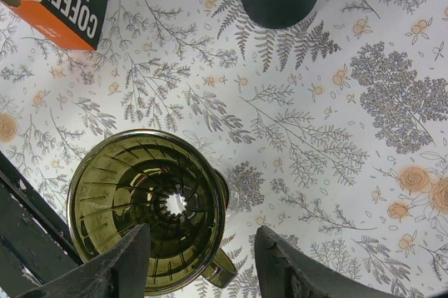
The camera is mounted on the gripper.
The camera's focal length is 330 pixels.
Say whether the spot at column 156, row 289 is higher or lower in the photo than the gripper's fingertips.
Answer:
Lower
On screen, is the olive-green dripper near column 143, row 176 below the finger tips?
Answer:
No
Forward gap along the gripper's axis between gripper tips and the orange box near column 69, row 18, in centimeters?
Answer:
30.8 cm
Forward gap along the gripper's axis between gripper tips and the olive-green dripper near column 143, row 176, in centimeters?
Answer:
9.1 cm
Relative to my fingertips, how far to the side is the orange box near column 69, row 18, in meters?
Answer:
Left by 0.149 m
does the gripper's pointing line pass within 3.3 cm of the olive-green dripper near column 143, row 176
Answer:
No
